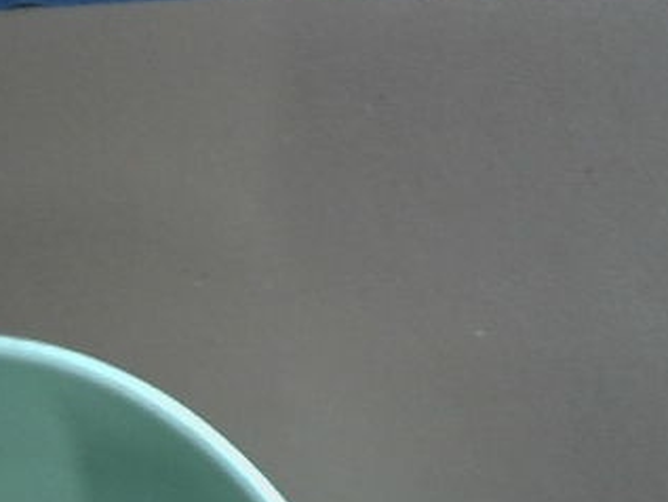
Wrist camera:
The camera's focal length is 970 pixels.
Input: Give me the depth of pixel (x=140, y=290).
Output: Roughly 20.1 centimetres
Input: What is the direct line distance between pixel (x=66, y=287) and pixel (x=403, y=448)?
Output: Roughly 7.7 centimetres
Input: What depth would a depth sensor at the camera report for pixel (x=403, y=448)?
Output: Roughly 19.1 centimetres
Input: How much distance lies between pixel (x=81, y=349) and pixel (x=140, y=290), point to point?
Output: Roughly 1.8 centimetres
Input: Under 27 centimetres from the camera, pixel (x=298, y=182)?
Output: Yes
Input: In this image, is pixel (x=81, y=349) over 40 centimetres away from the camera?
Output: No
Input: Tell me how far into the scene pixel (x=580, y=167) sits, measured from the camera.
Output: Roughly 19.1 centimetres
